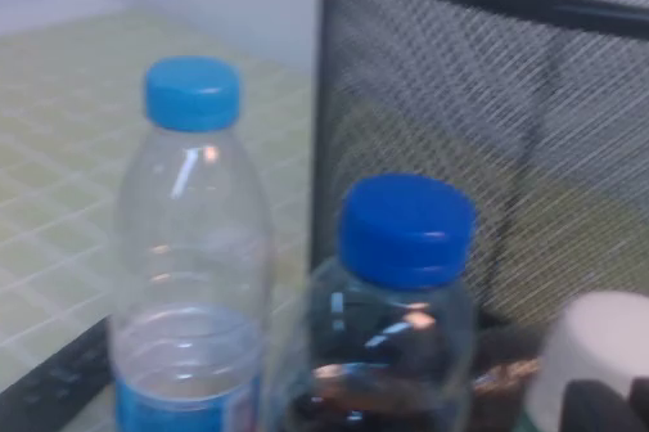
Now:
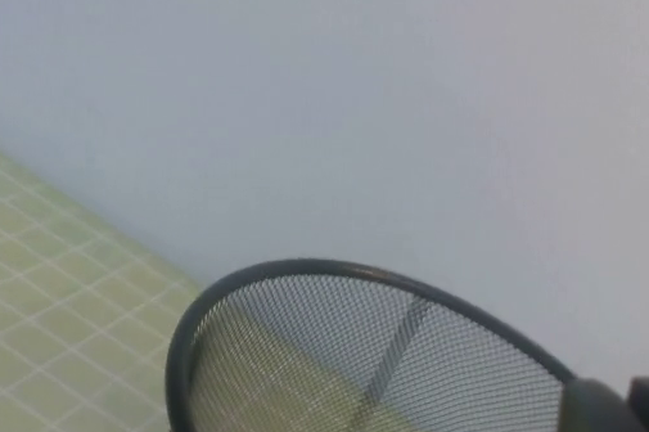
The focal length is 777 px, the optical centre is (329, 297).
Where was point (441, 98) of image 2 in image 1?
out of view
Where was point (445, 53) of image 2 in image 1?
out of view
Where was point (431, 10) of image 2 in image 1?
out of view
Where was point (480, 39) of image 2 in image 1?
out of view
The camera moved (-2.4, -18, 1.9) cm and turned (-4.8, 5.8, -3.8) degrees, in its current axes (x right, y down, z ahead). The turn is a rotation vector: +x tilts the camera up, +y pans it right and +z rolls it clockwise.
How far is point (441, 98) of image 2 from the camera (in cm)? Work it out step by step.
Match in image 1: out of view, so can't triangulate
Depth ≈ 63.0 cm
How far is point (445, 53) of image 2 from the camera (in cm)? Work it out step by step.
Match in image 1: out of view, so can't triangulate
Depth ≈ 61.4 cm
